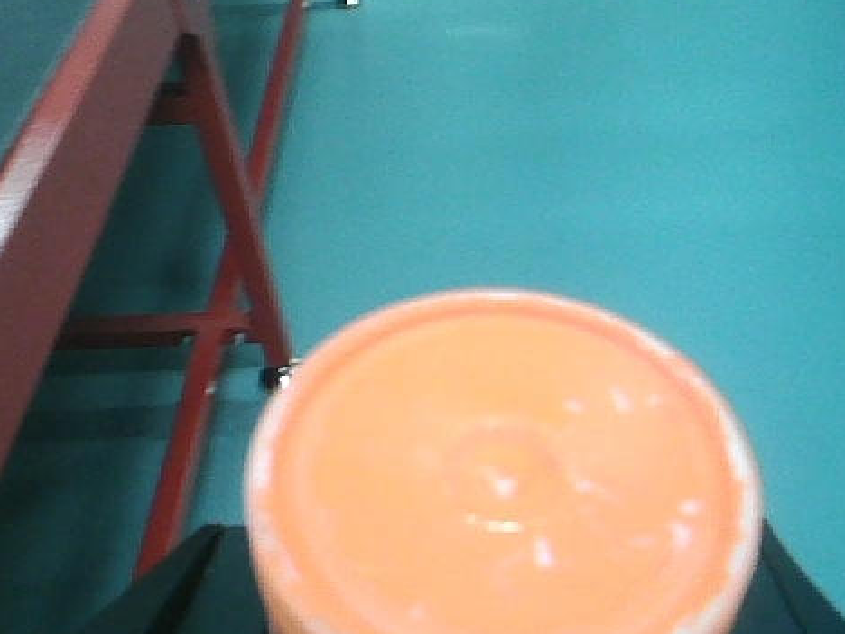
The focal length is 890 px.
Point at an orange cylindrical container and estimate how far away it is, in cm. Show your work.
Pixel: (504, 494)
Opposite edges: (250, 544), (759, 544)
Apparent size = 759 - 250 = 509 px
Real size: about 5.0 cm
Distance from the camera = focal length * real size / apparent size = 890 * 5.0 / 509 = 8.7 cm
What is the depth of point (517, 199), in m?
1.908
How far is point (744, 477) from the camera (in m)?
0.094
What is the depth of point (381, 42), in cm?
246.2
